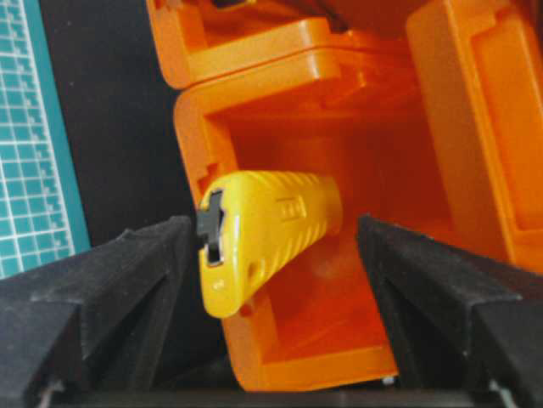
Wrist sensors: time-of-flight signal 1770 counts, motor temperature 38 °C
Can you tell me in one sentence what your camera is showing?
A yellow ridged object with a dark slot-like part at one end rests over the edge of an orange bin, between two dark gripper fingers.
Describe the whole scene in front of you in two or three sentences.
Orange plastic bins fill much of the view, and a yellow ridged object rests on the edge of one of them. Your two dark, blurry gripper fingers reach in from the bottom on either side of it. To the left there is a dark surface and a teal sheet marked with pale lines.
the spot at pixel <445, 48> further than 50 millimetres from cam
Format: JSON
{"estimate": true}
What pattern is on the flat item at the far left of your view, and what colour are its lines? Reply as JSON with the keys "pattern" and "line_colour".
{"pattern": "grid", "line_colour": "white"}
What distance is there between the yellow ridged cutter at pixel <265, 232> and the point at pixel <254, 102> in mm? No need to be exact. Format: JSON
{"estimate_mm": 45}
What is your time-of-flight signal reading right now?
My time-of-flight signal reads 1770 counts.
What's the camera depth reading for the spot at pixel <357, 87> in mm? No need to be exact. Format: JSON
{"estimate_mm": 197}
